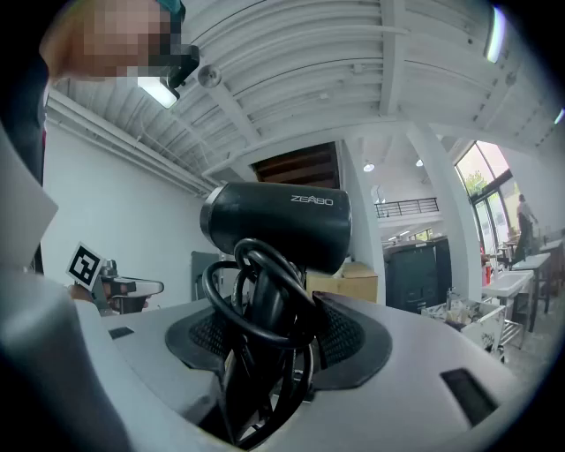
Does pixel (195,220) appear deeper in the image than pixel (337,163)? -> Yes
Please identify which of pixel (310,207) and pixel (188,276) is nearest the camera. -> pixel (310,207)
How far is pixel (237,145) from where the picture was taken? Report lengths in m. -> 1.64
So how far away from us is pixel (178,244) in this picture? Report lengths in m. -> 1.83
